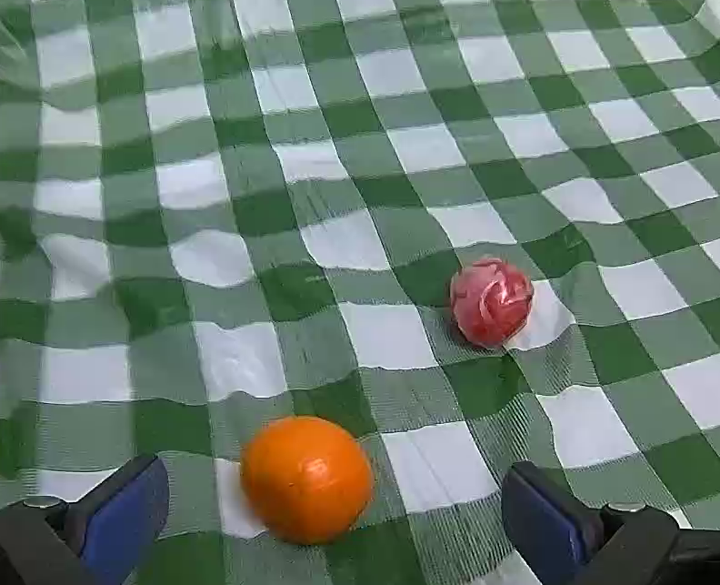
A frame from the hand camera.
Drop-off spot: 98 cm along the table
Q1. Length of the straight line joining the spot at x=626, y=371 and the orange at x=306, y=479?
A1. ~13.0 cm

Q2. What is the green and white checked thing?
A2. A checkered tablecloth

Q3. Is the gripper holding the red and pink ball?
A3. No, the red and pink ball is lying on the cloth away from the gripper.

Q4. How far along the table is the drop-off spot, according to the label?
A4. The label puts the drop-off spot at 98 cm along the table.

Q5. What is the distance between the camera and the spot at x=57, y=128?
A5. ~32.5 cm

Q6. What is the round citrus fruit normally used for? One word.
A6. Eating

